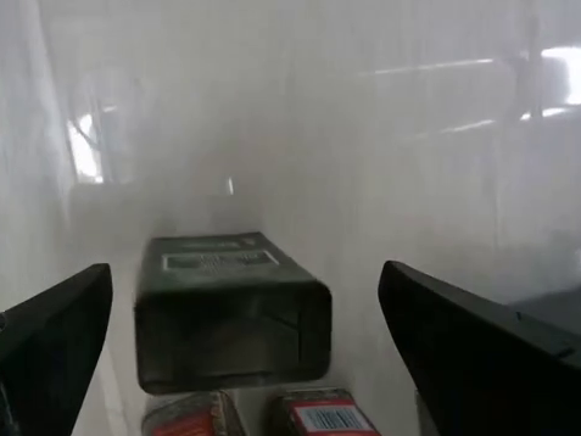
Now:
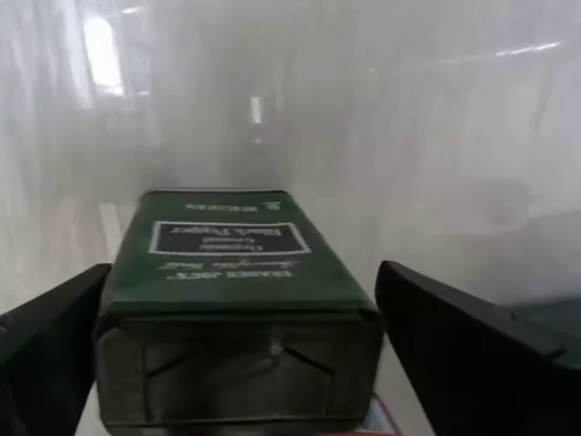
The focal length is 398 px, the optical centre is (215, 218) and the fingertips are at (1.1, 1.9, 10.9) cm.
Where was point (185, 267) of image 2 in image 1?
[190, 274]
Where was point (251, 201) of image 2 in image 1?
[233, 240]
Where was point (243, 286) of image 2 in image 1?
[232, 280]
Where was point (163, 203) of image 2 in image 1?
[166, 245]
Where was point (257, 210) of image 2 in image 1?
[238, 244]
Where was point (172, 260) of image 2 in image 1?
[180, 272]
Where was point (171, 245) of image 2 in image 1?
[177, 265]
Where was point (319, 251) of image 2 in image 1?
[287, 263]
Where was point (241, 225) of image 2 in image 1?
[228, 253]
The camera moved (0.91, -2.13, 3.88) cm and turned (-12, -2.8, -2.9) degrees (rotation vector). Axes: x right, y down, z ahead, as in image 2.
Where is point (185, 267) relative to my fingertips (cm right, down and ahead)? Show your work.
Match in image 1: (190, 274)
Lens distortion: small
Without the rotation = (190, 274) rotated by (12, 2.8, 2.9) degrees = (209, 189)
Parallax in y = 189 - 267 = -78 px
Pixels from centre = 189 - 218 = -29 px
Depth = (focal length · move down - pixels from centre · move ahead) / parallax = (398 · (-2.13) - (-29) · 3.88) / (-78) = (-847.74 - (-112.52)) / (-78) = -735.22 / (-78) = 9.4 cm
Right of the camera = (x - centre x) · depth / focal length = (185 - 215) · 9.4 / 398 = -0.7 cm
Down from the camera = (y - centre y) · depth / focal length = (267 - 218) · 9.4 / 398 = 1.2 cm
From the fingertips = (right, down, depth) - fingertips = (-0.7, 1.2, 9.4) - (1.1, 1.9, 10.9) = (-1.8, -0.7, -1.5) cm
Between the fingers? maybe
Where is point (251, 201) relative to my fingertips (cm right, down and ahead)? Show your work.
Match in image 1: (233, 240)
Lens distortion: small
Without the rotation = (233, 240) rotated by (12, 2.8, 2.9) degrees = (254, 157)
Parallax in y = 157 - 201 = -44 px
Pixels from centre = 157 - 218 = -61 px
Depth = (focal length · move down - pixels from centre · move ahead) / parallax = (398 · (-2.13) - (-61) · 3.88) / (-44) = (-847.74 - (-236.68)) / (-44) = -611.06 / (-44) = 13.9 cm
Right of the camera = (x - centre x) · depth / focal length = (251 - 215) · 13.9 / 398 = 1.3 cm
Down from the camera = (y - centre y) · depth / focal length = (201 - 218) · 13.9 / 398 = -0.6 cm
From the fingertips = (right, down, depth) - fingertips = (1.3, -0.6, 13.9) - (1.1, 1.9, 10.9) = (0.2, -2.5, 3.0) cm
Between the fingers? no
